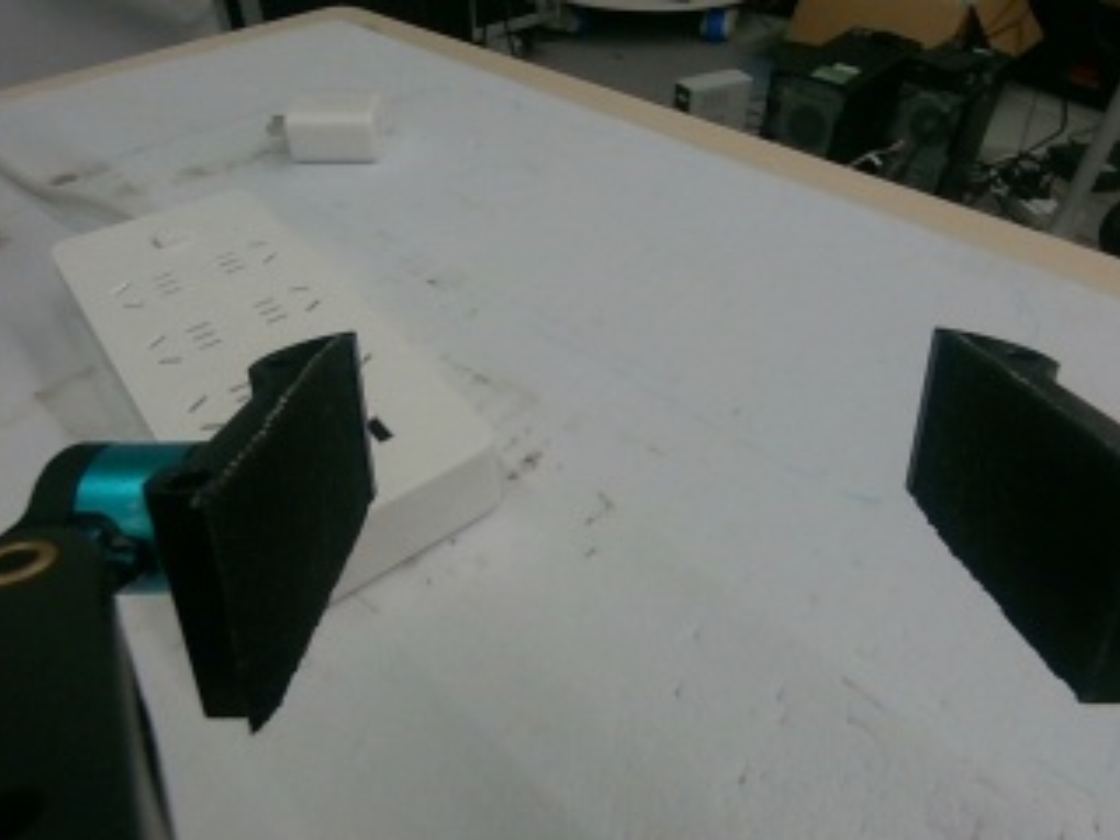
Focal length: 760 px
I'd like to know which is nearer the camera: the charger near (330, 127) or the white power strip near (201, 288).
the white power strip
What does the charger near (330, 127) measure across? Write numbers in words.
four centimetres
Distance between the charger near (330, 127) and the white power strip near (201, 288) please
Write numbers in words.
eighteen centimetres
